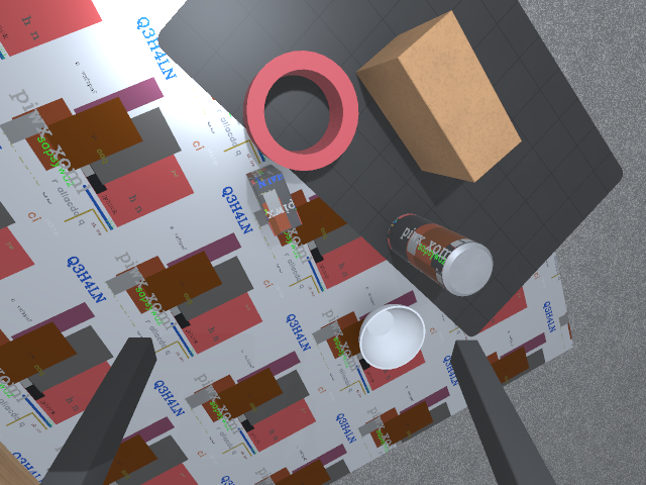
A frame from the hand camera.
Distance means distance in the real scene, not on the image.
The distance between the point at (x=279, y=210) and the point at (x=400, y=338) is 25.5 centimeters.
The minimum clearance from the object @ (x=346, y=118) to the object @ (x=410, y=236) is 11.5 centimeters.
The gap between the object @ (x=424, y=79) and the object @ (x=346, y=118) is 2.5 centimeters.
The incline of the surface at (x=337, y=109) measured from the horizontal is 90 deg.
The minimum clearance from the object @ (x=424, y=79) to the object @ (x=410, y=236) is 5.2 centimeters.
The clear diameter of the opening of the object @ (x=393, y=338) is 8.0 centimeters.
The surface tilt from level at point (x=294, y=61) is 0 deg.
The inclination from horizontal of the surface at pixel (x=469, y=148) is 0 deg.
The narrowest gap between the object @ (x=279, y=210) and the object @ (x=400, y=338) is 15.2 centimeters.
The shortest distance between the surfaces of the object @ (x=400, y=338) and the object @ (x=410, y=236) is 5.1 centimeters.
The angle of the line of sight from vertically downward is 22 deg.
